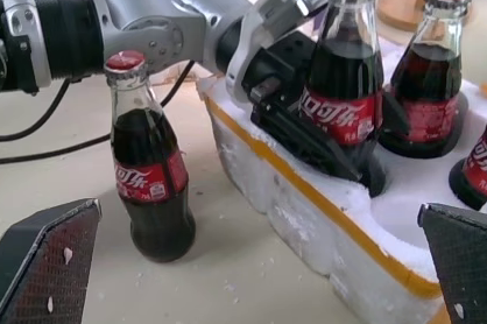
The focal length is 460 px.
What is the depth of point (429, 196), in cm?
32.3
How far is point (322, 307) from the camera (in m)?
0.35
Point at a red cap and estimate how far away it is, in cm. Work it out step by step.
Location: (125, 61)
Opposite edges: (107, 60), (143, 60)
Size in pixels = 143 - 107 = 36 px
Physical size ≈ 2.2 cm
Distance from the camera = focal length · physical size / size in pixels = 460 · 2.2 / 36 = 28.1 cm
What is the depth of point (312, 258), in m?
0.35
